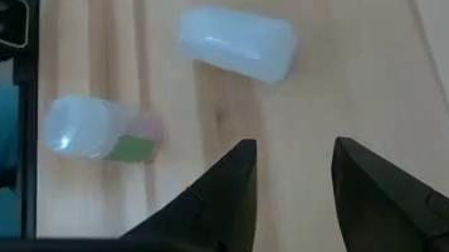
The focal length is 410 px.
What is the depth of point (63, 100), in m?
0.21
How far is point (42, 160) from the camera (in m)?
0.29
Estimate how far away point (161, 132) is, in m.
0.25
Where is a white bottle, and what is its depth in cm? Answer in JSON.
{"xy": [240, 40], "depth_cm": 21.1}
